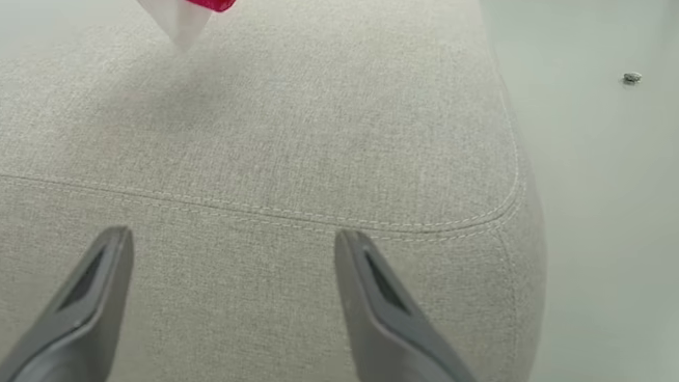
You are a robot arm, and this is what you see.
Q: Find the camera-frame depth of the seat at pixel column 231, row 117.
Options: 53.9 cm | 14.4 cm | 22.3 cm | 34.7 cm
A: 34.7 cm
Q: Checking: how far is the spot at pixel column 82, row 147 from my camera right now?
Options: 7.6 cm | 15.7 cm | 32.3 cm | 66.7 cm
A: 32.3 cm
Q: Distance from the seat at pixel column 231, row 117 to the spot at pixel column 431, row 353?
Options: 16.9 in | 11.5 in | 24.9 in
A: 11.5 in
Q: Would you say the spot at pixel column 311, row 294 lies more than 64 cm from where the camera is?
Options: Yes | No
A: No
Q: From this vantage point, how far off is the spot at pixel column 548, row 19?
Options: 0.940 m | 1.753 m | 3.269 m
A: 1.753 m
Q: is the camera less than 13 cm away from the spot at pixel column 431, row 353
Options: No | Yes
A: Yes
